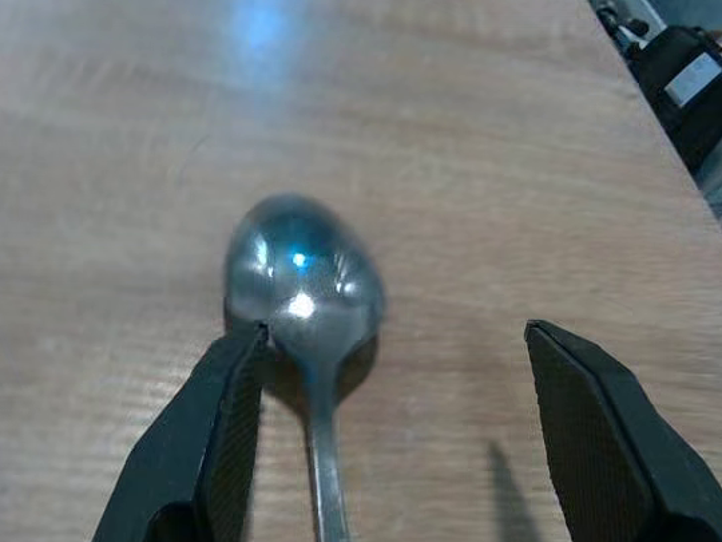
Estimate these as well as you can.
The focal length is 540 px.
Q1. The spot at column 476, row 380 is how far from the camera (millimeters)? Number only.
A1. 118

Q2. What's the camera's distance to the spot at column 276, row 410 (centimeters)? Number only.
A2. 11.6

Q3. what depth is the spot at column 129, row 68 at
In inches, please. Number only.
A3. 6.2

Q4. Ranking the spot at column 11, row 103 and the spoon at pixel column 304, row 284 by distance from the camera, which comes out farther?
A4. spot at column 11, row 103

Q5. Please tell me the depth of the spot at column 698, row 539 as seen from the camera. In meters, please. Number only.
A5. 0.063

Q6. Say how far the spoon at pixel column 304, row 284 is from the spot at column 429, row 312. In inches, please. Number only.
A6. 1.3

